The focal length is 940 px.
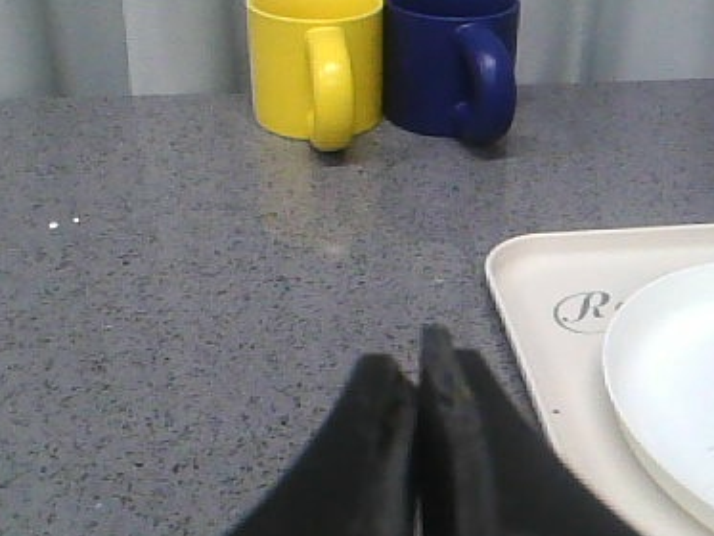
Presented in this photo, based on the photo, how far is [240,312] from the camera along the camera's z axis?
443 mm

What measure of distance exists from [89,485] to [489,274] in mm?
199

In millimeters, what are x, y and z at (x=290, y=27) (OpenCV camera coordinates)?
(-41, -146, 567)

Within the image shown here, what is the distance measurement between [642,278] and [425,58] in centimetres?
20.7

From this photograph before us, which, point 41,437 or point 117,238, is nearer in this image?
point 41,437

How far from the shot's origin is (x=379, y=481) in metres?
0.088

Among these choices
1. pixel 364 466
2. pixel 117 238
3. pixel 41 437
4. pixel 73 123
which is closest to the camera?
pixel 364 466

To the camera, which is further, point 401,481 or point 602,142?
point 602,142

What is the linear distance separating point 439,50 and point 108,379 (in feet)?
0.956

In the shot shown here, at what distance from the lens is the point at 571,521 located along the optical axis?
78 millimetres

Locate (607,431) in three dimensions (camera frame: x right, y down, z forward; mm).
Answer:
(99, 64, 371)

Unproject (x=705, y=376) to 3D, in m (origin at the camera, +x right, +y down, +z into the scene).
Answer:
(0.147, 0.046, 0.395)

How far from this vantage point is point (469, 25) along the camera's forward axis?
56.0cm

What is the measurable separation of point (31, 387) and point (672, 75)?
0.510 meters

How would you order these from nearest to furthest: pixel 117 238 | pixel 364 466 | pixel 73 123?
pixel 364 466 → pixel 117 238 → pixel 73 123

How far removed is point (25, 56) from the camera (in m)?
0.665

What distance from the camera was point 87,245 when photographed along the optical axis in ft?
1.634

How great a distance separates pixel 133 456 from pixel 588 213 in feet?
0.930

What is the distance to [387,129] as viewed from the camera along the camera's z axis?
61.9 cm

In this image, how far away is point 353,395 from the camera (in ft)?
0.354

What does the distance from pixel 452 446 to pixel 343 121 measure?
472 millimetres

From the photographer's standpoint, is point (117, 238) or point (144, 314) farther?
point (117, 238)

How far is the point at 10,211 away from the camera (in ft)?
1.736
